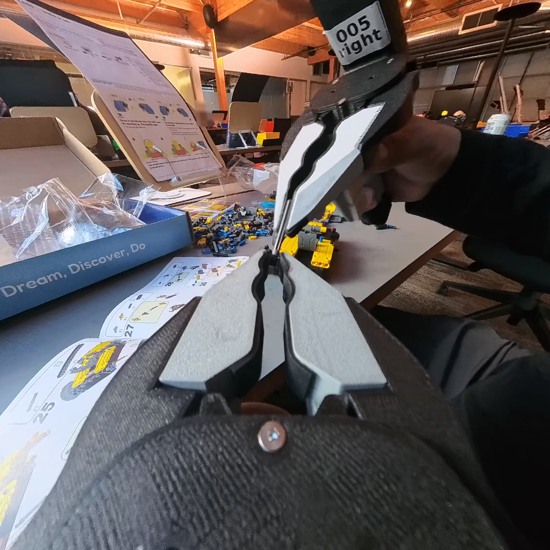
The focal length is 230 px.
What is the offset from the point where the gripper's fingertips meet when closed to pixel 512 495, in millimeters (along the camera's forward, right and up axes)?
(1, 159, -162)

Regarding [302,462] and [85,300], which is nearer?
[302,462]

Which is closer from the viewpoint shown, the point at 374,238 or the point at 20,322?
the point at 20,322

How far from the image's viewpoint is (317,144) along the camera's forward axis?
0.169 metres

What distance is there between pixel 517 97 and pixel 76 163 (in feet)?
18.605

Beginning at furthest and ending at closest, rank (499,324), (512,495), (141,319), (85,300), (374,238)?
(499,324), (374,238), (85,300), (141,319), (512,495)

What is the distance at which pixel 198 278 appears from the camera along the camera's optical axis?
325 millimetres

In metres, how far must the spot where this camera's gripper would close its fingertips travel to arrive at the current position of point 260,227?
0.345

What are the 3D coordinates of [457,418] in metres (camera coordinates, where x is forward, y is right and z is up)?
(0.229, 0.182, -0.143)

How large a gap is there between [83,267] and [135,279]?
0.059 meters

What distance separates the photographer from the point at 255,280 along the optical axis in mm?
105

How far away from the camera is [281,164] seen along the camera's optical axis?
176 mm

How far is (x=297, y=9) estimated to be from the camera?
4357 mm

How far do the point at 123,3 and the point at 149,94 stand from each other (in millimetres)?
7305

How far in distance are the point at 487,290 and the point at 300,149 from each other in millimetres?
1400

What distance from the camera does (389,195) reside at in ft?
0.792

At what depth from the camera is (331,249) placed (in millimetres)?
328

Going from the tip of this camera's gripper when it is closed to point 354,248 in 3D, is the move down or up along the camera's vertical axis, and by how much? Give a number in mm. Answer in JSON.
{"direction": "up", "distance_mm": 31}

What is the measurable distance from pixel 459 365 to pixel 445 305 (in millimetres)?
1170

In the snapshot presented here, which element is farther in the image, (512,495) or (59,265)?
(59,265)

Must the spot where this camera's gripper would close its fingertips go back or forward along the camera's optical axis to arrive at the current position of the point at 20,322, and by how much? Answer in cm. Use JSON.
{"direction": "forward", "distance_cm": 10.4}

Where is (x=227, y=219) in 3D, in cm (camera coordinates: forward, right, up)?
(52.5, -10.8, 12.5)

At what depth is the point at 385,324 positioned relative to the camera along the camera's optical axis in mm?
403

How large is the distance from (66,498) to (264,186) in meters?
0.718

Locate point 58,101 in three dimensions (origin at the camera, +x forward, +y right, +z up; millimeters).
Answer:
(1255, -1176, 942)

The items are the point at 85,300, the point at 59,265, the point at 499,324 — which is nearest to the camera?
the point at 59,265

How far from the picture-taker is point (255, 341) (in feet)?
0.249
